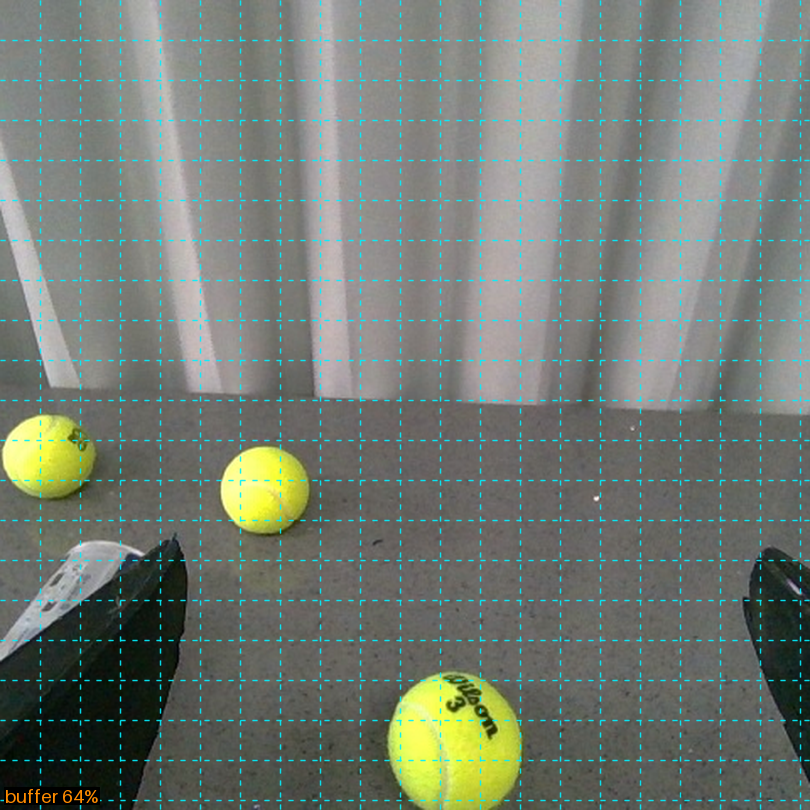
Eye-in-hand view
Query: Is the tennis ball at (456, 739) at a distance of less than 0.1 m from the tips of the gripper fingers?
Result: no
